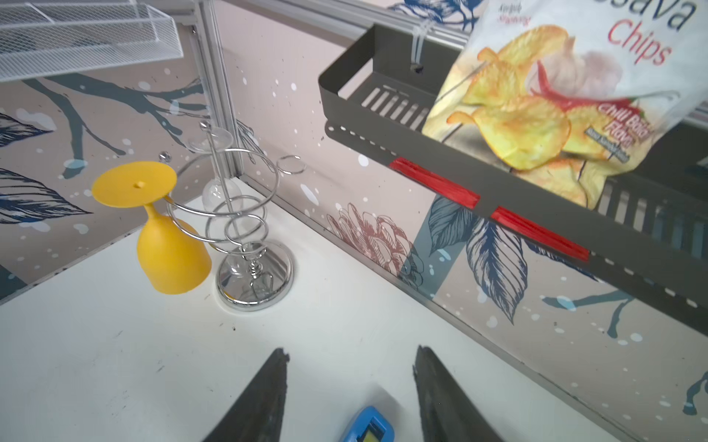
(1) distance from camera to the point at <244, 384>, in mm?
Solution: 389
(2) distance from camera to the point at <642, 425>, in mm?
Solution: 419
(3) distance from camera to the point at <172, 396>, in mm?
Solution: 367
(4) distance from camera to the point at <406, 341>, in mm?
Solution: 469
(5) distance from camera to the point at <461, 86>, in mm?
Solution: 234
